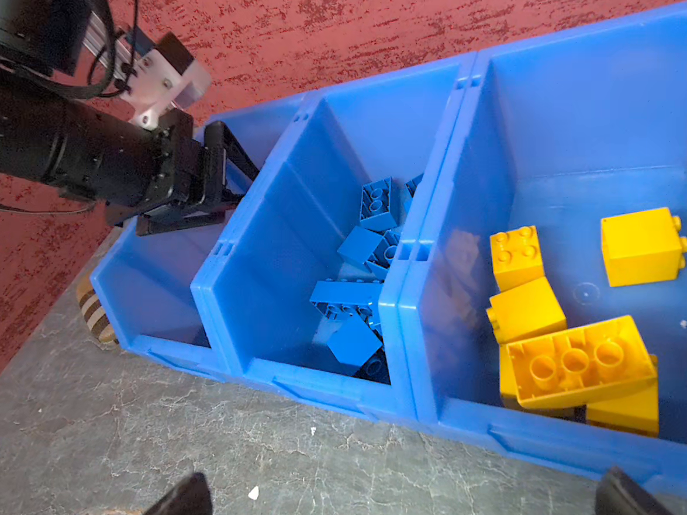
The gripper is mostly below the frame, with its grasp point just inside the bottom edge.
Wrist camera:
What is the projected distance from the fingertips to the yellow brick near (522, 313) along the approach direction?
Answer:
Approx. 151 mm.
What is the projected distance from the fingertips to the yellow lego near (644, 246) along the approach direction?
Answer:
Approx. 162 mm.
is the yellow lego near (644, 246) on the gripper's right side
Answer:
yes
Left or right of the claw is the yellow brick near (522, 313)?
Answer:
The yellow brick near (522, 313)? right.
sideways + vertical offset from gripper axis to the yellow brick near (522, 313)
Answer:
The gripper should go 77 mm to the right and 43 mm down.
